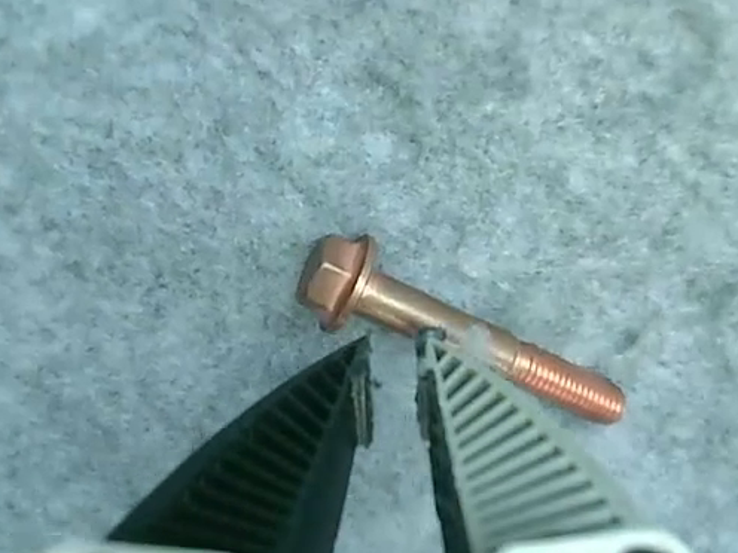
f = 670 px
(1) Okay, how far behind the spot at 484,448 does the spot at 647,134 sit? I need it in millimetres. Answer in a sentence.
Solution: The depth of the spot at 647,134 exceeds that of the spot at 484,448 by 26 millimetres.
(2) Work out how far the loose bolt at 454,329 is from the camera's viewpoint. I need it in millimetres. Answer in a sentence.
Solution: From where the picture was taken, the loose bolt at 454,329 is about 133 millimetres away.
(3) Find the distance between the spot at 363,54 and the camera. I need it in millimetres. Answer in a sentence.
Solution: From the lens, the spot at 363,54 is about 121 millimetres away.
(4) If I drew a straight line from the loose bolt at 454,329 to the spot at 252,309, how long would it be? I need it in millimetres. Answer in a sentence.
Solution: The Euclidean distance from the loose bolt at 454,329 to the spot at 252,309 measures 43 millimetres.
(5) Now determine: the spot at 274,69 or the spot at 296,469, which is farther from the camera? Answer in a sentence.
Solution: Out of the spot at 274,69 and the spot at 296,469, the one further from the camera is the spot at 274,69.
